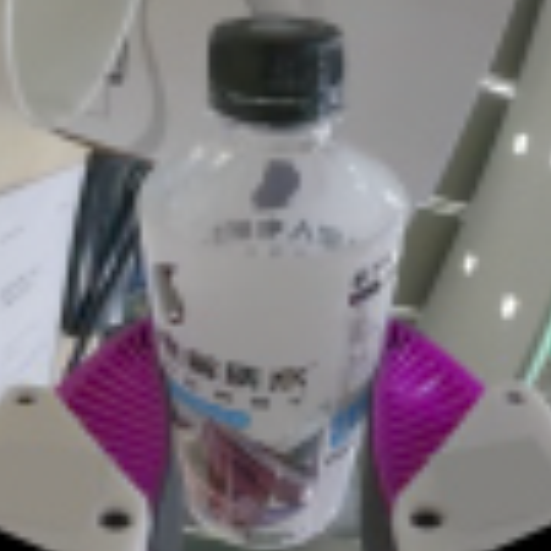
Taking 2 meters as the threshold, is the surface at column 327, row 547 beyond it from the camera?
Yes.
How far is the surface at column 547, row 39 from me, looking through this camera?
4.05 meters.
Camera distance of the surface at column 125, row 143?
0.26 meters.
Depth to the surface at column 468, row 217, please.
5.35 meters.
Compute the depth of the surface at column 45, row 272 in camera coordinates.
0.39 meters.
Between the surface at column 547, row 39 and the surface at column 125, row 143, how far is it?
4.96 meters.
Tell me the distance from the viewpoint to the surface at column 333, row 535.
4.99 meters.
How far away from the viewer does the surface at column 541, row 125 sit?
4.05 meters.
